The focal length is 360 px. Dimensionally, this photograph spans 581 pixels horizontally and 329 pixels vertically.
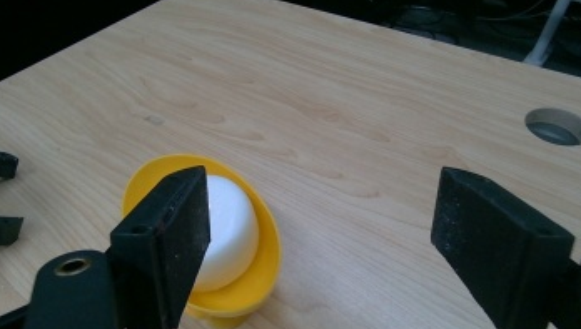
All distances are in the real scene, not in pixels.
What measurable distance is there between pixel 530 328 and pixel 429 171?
9.01 inches

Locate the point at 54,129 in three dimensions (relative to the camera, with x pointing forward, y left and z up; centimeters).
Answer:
(37.0, 24.0, 3.6)

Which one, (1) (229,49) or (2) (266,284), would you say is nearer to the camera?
(2) (266,284)

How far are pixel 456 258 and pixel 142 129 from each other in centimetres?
33.0

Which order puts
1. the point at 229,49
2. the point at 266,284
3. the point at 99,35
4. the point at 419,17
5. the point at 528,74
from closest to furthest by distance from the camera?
the point at 266,284 → the point at 528,74 → the point at 229,49 → the point at 99,35 → the point at 419,17

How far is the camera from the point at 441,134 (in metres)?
0.32

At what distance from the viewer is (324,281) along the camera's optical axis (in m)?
0.23

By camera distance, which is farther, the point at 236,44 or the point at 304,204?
the point at 236,44

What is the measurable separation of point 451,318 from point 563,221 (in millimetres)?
113

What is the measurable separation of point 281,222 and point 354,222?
54mm

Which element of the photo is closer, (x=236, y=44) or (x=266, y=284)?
(x=266, y=284)

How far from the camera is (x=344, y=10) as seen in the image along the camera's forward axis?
1.59 meters

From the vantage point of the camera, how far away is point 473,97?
0.35 metres

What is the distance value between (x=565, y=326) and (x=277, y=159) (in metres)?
0.26

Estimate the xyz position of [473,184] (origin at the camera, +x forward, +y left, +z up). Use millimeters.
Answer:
(87, -44, -5)

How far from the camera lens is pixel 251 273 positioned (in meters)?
0.20

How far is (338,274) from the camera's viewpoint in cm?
23.6

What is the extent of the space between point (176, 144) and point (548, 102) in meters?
0.34

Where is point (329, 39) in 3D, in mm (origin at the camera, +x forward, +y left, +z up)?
(442, -47, 150)

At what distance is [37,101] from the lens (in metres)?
0.41

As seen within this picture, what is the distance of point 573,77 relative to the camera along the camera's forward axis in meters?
0.35

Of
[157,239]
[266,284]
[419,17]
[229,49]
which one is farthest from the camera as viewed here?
[419,17]

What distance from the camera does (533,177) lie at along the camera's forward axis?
0.906 feet
